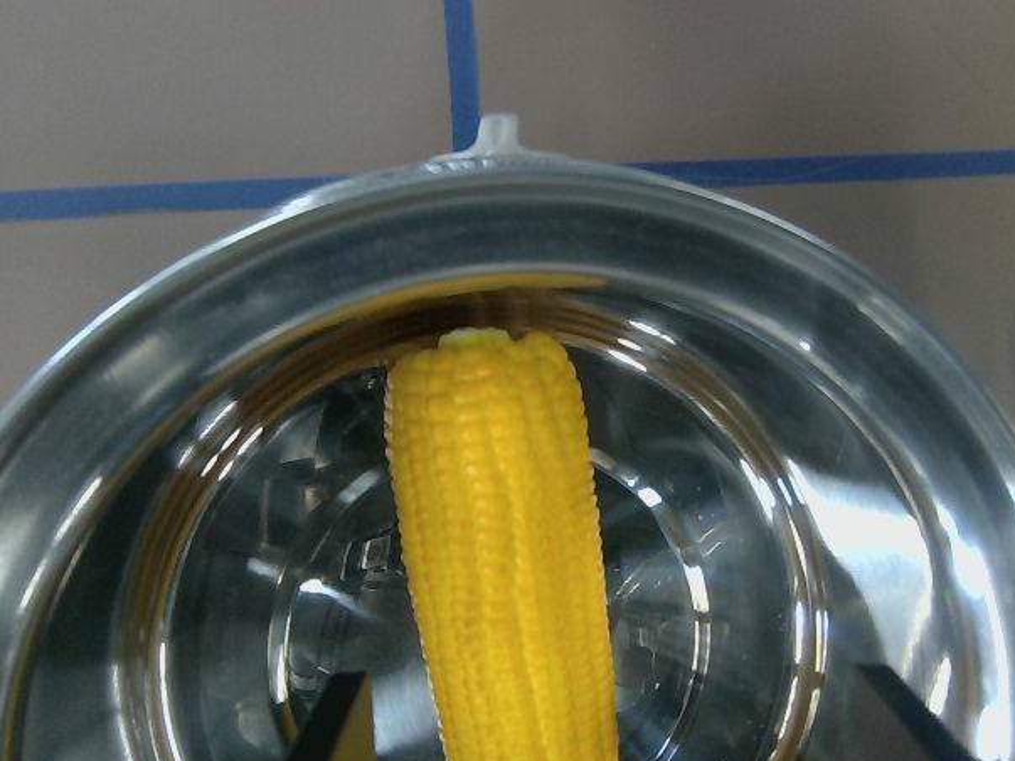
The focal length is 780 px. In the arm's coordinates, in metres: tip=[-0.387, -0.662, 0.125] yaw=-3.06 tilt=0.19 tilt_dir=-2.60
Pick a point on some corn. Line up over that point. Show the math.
Corn: pixel (492, 472)
Spot straight below the gripper: (575, 643)
Offset right in the picture ≈ -0.021 m
Offset up in the picture ≈ 0.043 m
Picture right, in the arm's axes = (cos(yaw), sin(yaw)) = (cos(-3.06), sin(-3.06)) = (-0.997, -0.082)
Picture up, in the arm's axes = (-sin(yaw), cos(yaw)) = (0.082, -0.997)
Move = offset right × picture right + offset up × picture up = -0.021 × (-0.997, -0.082) + 0.043 × (0.082, -0.997) = (0.024, -0.041) m
Target = tip + move = (-0.387, -0.662) + (0.024, -0.041) = (-0.363, -0.703) m
Distance to move = √(0.024² + (-0.041)²) = 0.048 m
Lined up before moving (within 0.02 m)? 0.048 ≥ 0.02, so no
